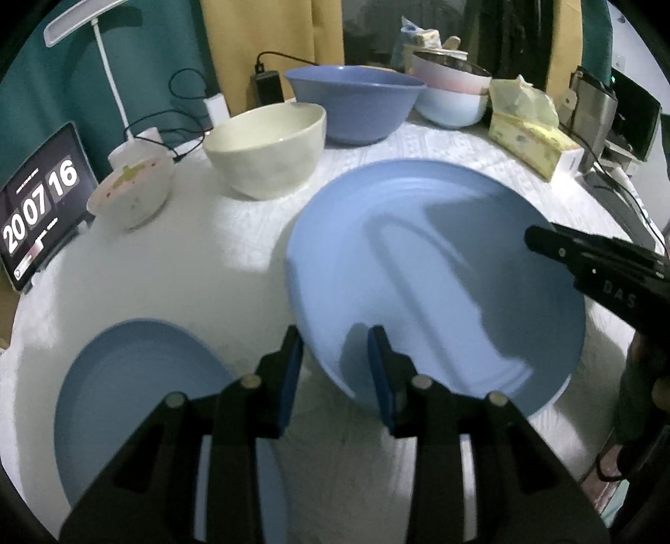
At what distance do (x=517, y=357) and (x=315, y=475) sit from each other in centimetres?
13.3

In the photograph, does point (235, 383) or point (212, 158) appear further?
point (212, 158)

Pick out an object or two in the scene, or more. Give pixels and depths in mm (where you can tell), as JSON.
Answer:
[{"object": "cream bowl", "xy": [268, 155], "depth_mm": 178}, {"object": "small pink-speckled bowl", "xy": [134, 193], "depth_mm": 191}, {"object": "lamp", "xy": [113, 84]}, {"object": "big blue bowl", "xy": [356, 105], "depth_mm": 213}, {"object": "clock tablet", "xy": [38, 205]}, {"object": "smaller blue plate", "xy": [138, 402], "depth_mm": 115}]

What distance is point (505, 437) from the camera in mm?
47

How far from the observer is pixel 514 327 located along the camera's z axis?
13.4cm

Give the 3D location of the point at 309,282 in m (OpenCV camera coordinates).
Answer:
(-0.013, 0.007, 0.141)

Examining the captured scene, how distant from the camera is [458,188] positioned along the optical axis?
0.190 meters

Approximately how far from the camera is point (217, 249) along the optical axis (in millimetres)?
199

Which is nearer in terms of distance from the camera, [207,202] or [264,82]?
[207,202]

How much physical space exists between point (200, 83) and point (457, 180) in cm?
42.4

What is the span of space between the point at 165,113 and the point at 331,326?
1.414ft

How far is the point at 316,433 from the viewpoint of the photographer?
11.4cm

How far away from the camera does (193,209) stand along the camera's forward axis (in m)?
0.239

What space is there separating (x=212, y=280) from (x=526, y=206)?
0.254m

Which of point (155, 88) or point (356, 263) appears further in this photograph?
point (155, 88)

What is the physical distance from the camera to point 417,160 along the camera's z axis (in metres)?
0.187

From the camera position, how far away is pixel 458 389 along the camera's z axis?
0.114 m

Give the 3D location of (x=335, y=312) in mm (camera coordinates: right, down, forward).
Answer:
(1, 23, 140)
